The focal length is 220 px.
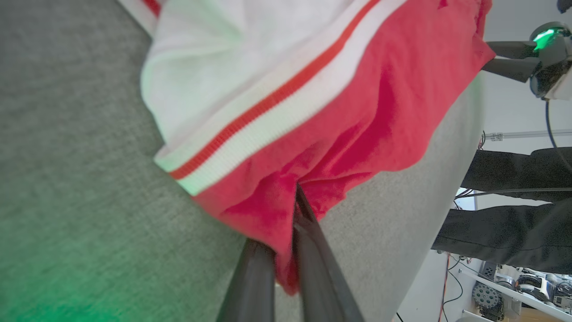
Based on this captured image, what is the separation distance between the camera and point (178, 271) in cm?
7.6

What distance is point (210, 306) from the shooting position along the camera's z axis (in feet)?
0.272

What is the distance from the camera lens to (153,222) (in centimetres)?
7.0

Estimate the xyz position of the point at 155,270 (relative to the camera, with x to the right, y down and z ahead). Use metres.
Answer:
(-0.043, 0.038, 0.072)

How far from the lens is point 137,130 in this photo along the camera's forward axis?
2.59 inches

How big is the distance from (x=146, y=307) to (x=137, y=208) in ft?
0.113

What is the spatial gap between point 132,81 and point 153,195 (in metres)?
0.035

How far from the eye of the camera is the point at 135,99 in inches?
2.58

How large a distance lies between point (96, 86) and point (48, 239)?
0.044 metres

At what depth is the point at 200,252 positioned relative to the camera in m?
0.079

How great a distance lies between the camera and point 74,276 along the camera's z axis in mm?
61

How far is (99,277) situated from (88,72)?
2.34 inches

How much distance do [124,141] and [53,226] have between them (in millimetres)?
29

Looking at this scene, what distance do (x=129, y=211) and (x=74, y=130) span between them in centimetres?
2.7

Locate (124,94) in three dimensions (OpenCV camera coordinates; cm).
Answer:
(-4.7, -1.7, 6.4)

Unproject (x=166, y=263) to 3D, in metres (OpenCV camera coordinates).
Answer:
(-0.040, 0.037, 0.073)

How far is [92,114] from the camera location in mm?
60

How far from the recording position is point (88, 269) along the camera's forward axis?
0.062 metres
